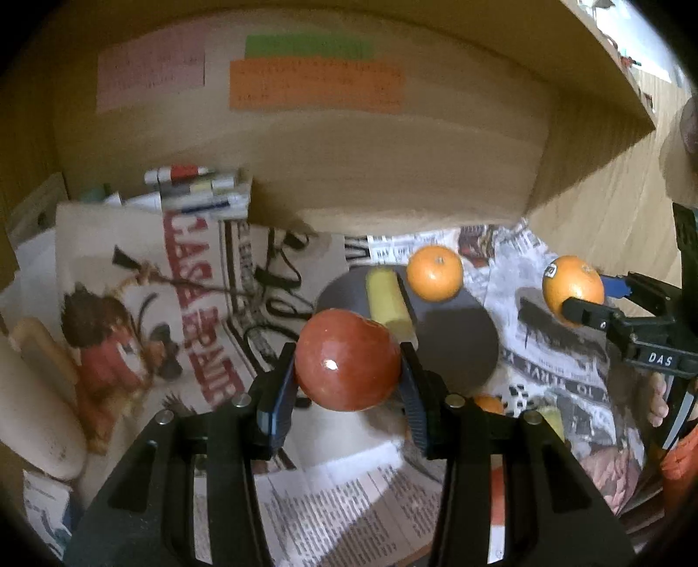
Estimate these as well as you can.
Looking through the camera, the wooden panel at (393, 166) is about 33.5 cm away.
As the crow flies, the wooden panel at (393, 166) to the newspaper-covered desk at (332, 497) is 37.0 cm.
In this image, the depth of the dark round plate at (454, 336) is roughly 26.8 cm.
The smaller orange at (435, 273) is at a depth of 27.6 cm.
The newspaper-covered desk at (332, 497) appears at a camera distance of 14.3 cm.
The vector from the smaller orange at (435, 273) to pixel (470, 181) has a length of 21.2 cm.
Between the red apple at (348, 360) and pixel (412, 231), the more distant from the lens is pixel (412, 231).
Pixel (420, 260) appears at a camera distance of 28.7 cm.
